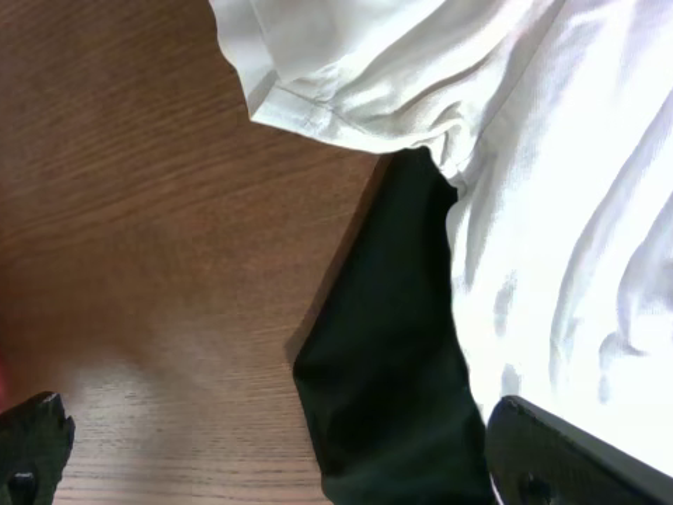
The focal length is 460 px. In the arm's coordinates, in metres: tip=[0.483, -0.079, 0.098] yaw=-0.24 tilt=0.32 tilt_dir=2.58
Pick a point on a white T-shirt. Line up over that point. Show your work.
White T-shirt: pixel (560, 97)
Spot straight below the gripper: (354, 262)
Error right in the image: about 0.059 m
Error up in the image: about 0.064 m
Image right, in the arm's axes = (cos(yaw), sin(yaw)) = (cos(-0.24), sin(-0.24)) = (0.971, -0.238)
Image up, in the arm's axes = (-sin(yaw), cos(yaw)) = (0.238, 0.971)
Move = error right * image right + error up * image up = 0.059 * (0.971, -0.238) + 0.064 * (0.238, 0.971) = (0.073, 0.048) m
Target = tip + move = (0.483, -0.079) + (0.073, 0.048) = (0.556, -0.031) m
Length of the move = sqrt(0.073^2 + 0.048^2) = 0.087 m
Lined up to begin with (within 0.02 m)? 0.087 >= 0.02, so no
